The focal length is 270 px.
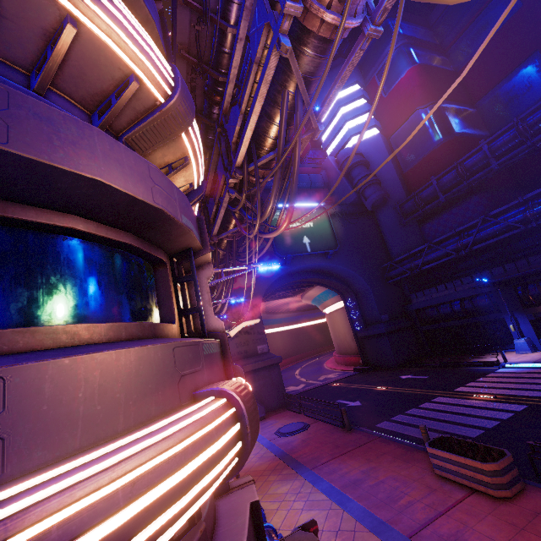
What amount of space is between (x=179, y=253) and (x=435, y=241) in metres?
26.5

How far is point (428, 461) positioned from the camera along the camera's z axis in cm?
941

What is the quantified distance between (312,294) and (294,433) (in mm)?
25299

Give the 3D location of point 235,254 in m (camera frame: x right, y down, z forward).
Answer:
(-1.88, -0.88, 14.46)

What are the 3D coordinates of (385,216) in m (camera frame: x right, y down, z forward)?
(13.97, -6.55, 33.00)

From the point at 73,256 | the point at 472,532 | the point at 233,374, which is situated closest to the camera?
the point at 73,256

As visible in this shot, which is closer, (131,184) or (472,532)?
(131,184)

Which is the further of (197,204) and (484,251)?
(484,251)

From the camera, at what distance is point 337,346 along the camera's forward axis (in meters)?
40.8

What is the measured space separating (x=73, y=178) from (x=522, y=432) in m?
15.3

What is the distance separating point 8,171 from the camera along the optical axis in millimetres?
2291

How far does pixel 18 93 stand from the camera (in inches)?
93.4

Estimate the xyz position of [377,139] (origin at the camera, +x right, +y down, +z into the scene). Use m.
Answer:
(13.81, -16.87, 34.94)

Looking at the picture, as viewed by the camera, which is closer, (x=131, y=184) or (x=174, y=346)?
(x=174, y=346)

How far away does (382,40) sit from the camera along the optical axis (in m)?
34.3

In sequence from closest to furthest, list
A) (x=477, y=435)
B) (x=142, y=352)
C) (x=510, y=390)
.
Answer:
(x=142, y=352)
(x=477, y=435)
(x=510, y=390)

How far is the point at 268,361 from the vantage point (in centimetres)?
2289

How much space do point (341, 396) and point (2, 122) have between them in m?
23.9

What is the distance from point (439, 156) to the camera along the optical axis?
95.5ft

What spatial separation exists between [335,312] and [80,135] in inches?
1502

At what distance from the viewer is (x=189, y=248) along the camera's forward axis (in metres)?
4.69

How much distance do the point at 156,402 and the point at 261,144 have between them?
25.9 ft

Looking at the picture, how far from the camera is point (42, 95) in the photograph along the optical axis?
2.93 metres
